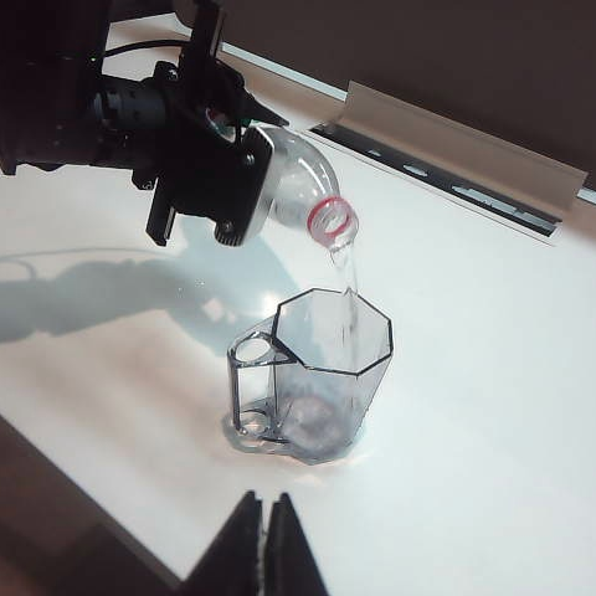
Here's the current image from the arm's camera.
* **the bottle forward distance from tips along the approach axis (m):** 0.275
